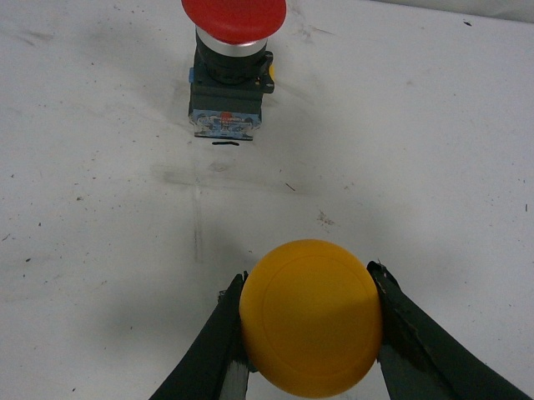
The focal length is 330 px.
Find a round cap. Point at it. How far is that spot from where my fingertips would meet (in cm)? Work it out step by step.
Where the fingertips would meet: at (293, 278), depth: about 10.0 cm
Round cap: at (310, 304), depth: about 8.1 cm
Forward = object depth - fingertip depth = 8.1 - 10.0 = -1.9 cm
Right of the fingertips: about 0.3 cm
Down from the fingertips: about 0.2 cm
Straight-line distance = sqrt(forward^2 + right^2 + down^2) = sqrt((-1.9)^2 + 0.3^2 + 0.2^2) = 1.9 cm
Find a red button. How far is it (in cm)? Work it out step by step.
Position in the image: (234, 21)
Edges: (193, 22), (283, 22)
Span in the image = 283 - 193 = 90 px
Real span: about 3.2 cm
Depth = focal length * real span / span in the image = 330 * 3.2 / 90 = 11.7 cm
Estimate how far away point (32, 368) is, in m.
0.131
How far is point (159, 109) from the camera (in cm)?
18.4
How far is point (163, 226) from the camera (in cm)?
16.1
